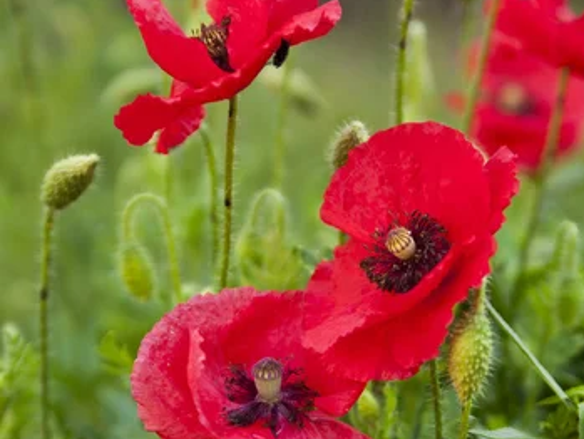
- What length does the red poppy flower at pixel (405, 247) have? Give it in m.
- approximately 0.073 m
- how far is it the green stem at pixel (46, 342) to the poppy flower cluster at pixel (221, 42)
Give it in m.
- approximately 0.129 m
